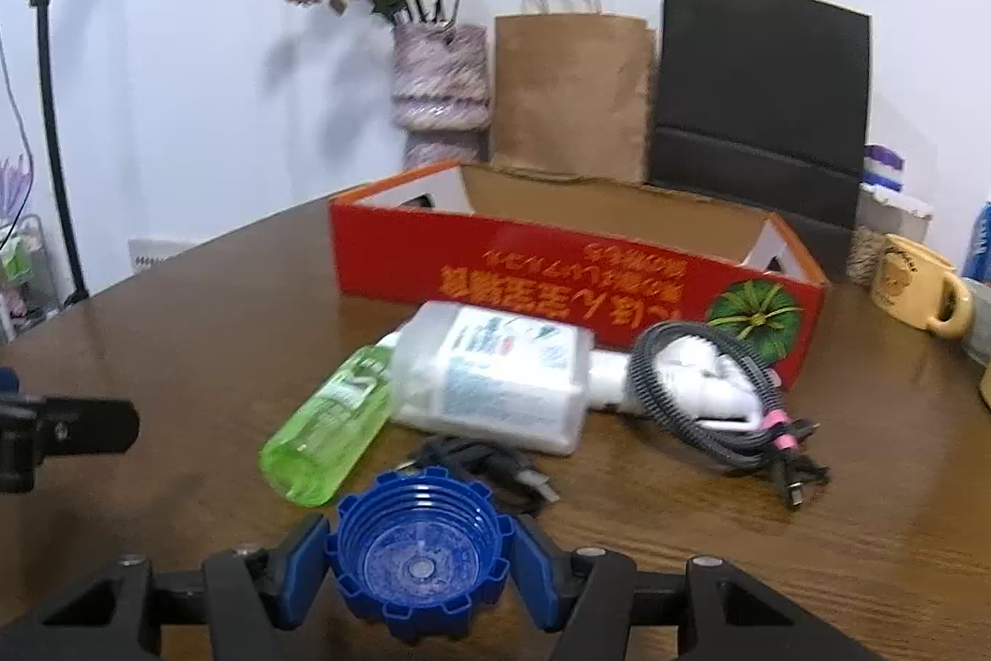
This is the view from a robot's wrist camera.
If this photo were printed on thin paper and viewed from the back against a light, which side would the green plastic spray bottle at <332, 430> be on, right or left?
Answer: right
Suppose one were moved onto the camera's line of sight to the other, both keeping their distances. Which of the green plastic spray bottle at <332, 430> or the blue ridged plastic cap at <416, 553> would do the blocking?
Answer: the blue ridged plastic cap
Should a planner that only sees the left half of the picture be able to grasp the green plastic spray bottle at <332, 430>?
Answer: yes
